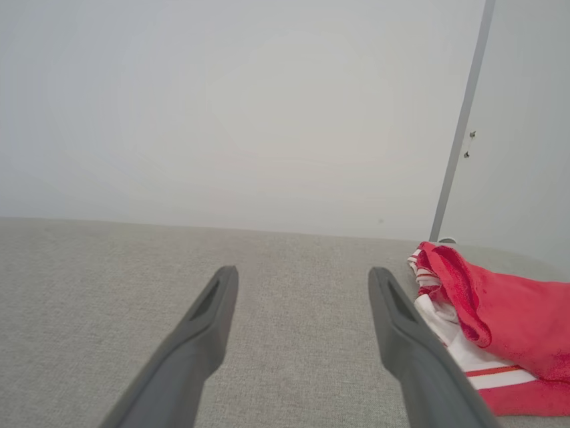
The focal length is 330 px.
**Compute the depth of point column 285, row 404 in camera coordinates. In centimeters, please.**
22.4 centimeters

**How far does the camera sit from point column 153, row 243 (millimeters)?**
427 millimeters

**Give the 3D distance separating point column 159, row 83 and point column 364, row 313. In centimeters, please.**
49.5 centimeters

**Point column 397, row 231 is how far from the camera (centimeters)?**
64.1 centimeters

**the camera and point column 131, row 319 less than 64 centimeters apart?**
yes

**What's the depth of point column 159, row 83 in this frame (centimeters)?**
56.1 centimeters

